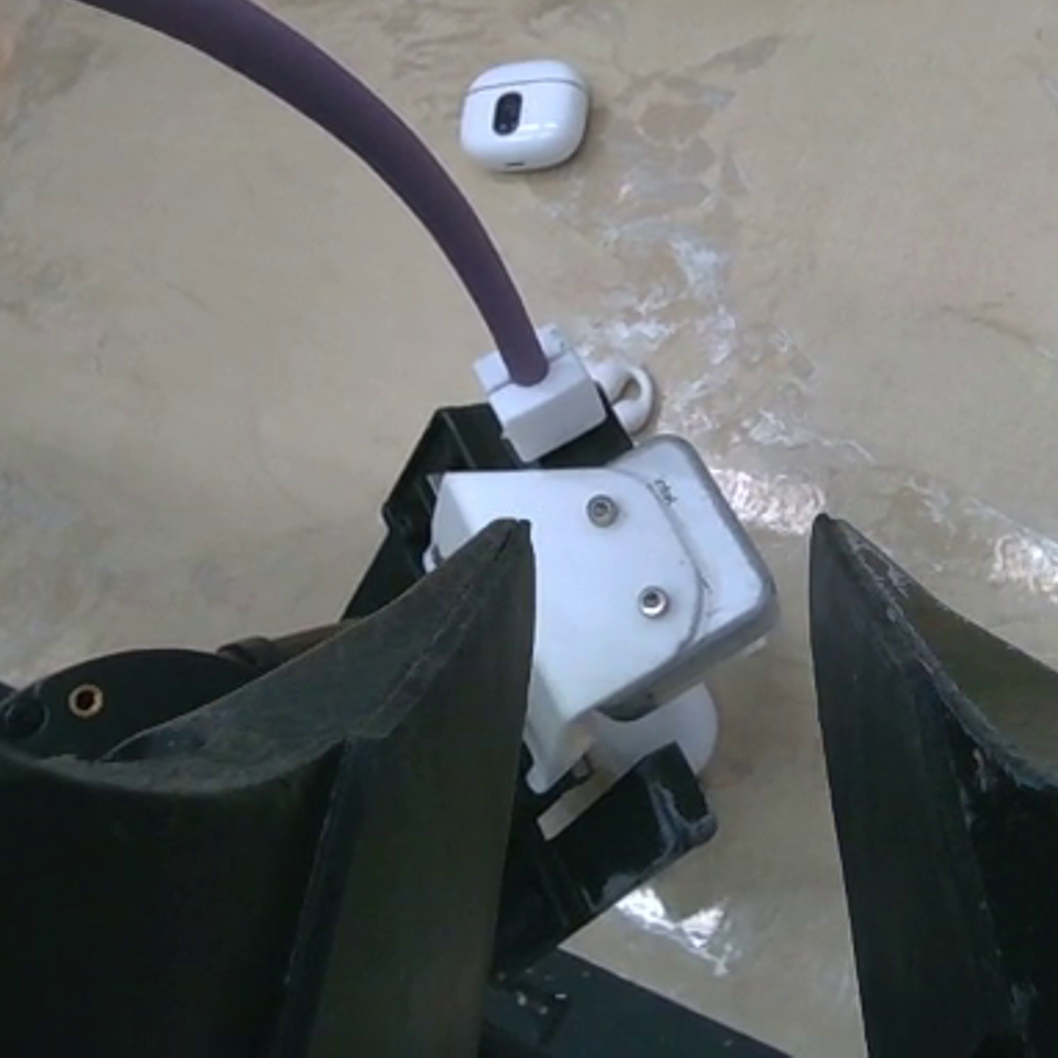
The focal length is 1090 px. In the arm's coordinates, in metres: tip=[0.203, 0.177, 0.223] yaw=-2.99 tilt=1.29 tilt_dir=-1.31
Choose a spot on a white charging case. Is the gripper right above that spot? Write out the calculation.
White charging case: at (523, 120)
Where the gripper would land: (923, 716)
Offset right in the image: about -0.130 m
Offset up in the image: about 0.230 m
Image right, in the arm's axes = (cos(yaw), sin(yaw)) = (cos(-2.99), sin(-2.99)) = (-0.989, -0.151)
Image up, in the arm's axes = (-sin(yaw), cos(yaw)) = (0.151, -0.989)
Move = offset right * image right + offset up * image up = -0.130 * (-0.989, -0.151) + 0.230 * (0.151, -0.989) = (0.163, -0.208) m
New position = tip + move = (0.203, 0.177) + (0.163, -0.208) = (0.366, -0.031) m
Length of the move = sqrt(0.163^2 + (-0.208)^2) = 0.264 m
Lined up (within 0.02 m)? 0.264 >= 0.02, so no
